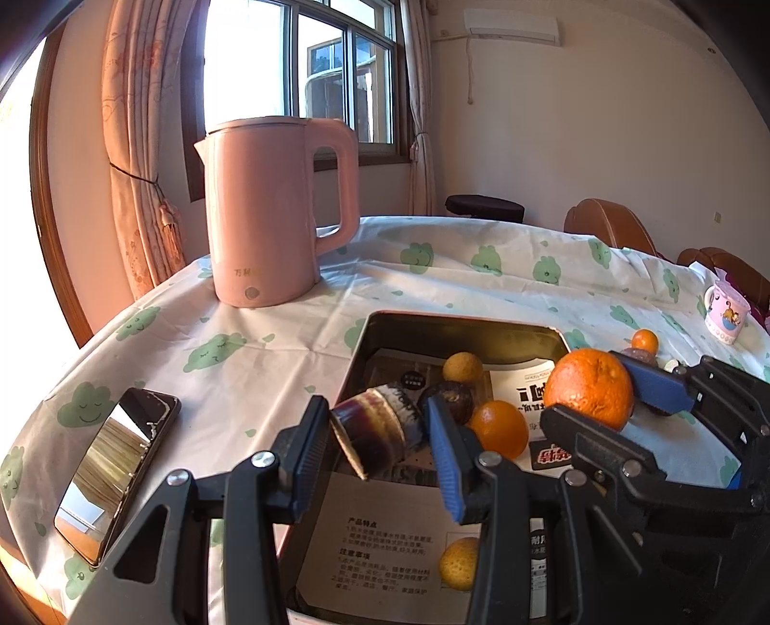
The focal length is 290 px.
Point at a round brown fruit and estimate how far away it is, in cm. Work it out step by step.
Location: (463, 368)
Opposite edges: (442, 368), (482, 368)
Size in pixels = 482 - 442 = 40 px
True size ~ 2.9 cm
Distance from the camera = focal length * true size / size in pixels = 290 * 2.9 / 40 = 21.0 cm
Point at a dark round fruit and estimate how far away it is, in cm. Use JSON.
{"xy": [455, 393], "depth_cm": 17.5}
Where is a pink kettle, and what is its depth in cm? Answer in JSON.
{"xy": [265, 248], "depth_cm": 29.4}
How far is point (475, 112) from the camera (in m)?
1.855
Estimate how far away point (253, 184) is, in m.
0.255
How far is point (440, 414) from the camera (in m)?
0.102
